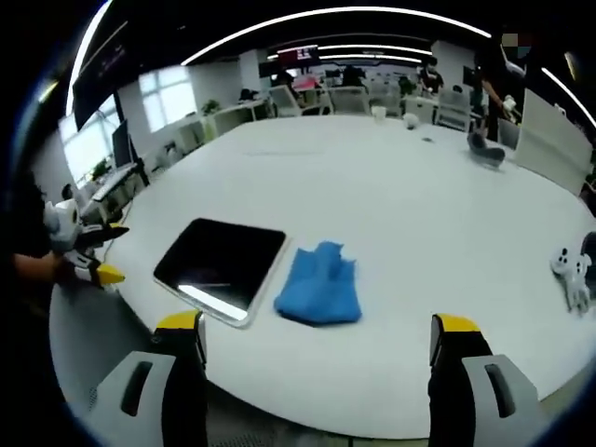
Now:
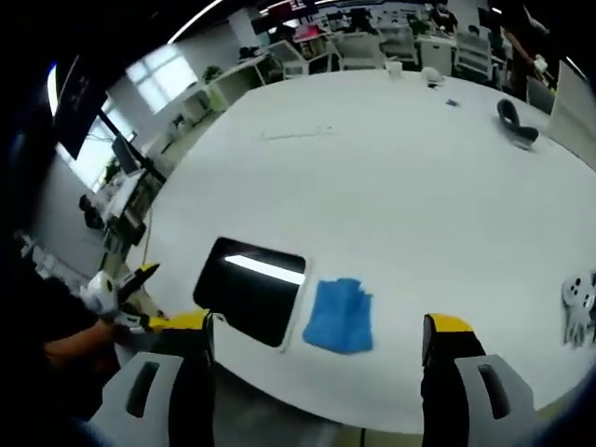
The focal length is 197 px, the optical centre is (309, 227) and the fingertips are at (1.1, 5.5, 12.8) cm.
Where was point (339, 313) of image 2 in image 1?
[319, 277]
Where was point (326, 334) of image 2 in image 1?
[303, 302]
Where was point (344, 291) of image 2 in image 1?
[324, 255]
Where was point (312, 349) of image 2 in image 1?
[284, 323]
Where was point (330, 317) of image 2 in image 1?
[308, 282]
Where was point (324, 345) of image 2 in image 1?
[299, 316]
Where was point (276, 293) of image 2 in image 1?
[247, 263]
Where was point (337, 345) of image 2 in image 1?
[317, 312]
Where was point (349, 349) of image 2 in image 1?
[332, 318]
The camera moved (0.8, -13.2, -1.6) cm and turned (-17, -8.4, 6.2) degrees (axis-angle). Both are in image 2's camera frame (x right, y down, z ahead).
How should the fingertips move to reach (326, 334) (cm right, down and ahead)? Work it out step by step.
In image 1: (303, 302)
Lens distortion: too large to triangulate
Depth by eye ≈ 23.7 cm
Right of the camera ≈ 2.3 cm
Down from the camera ≈ 14.5 cm
Offset = (right, down, depth) - fingertips = (2.3, 14.5, 23.7) - (1.1, 5.5, 12.8) = (1.2, 9.0, 10.9) cm
Is that point where the fingertips would close? no
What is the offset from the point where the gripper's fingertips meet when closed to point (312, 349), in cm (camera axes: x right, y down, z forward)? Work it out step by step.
In image 1: (284, 323)
Lens distortion: too large to triangulate
Depth by eye ≈ 24.8 cm
Right of the camera ≈ 0.4 cm
Down from the camera ≈ 17.9 cm
Offset = (right, down, depth) - fingertips = (0.4, 17.9, 24.8) - (1.1, 5.5, 12.8) = (-0.7, 12.4, 12.0) cm
Is that point where the fingertips would close? no
